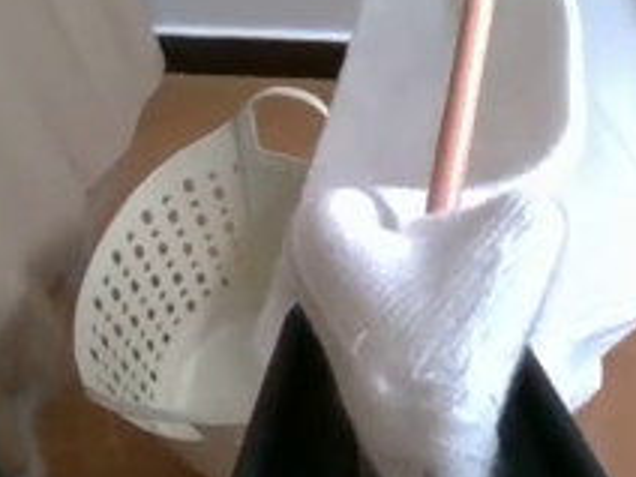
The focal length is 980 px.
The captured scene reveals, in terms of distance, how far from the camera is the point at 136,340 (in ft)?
4.053

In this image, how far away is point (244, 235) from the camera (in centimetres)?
130.1

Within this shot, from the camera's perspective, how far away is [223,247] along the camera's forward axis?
4.282 feet

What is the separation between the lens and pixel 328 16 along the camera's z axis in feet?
4.770

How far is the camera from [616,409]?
1226mm

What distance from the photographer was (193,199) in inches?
50.32

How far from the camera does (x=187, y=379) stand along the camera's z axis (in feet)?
4.194
